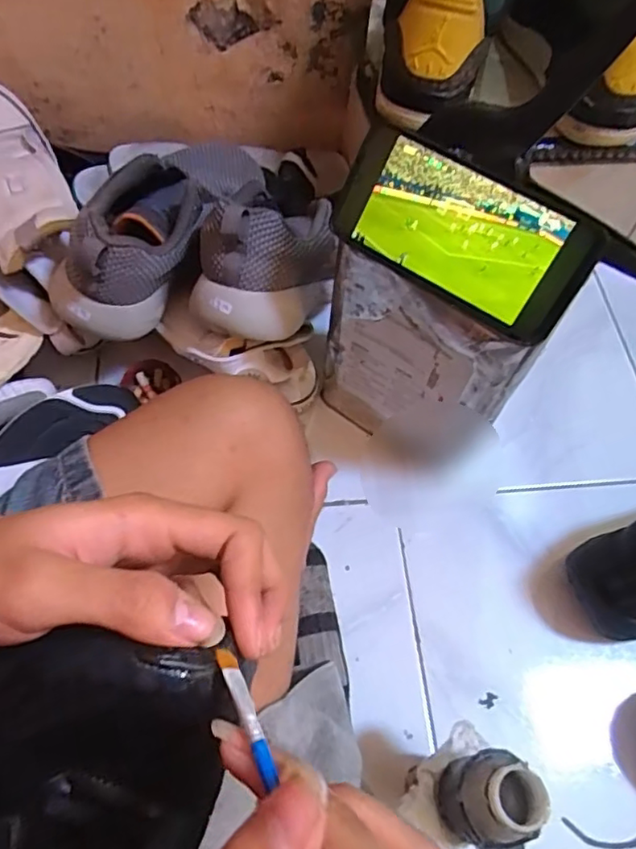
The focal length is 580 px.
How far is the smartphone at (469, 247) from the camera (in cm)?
39.0
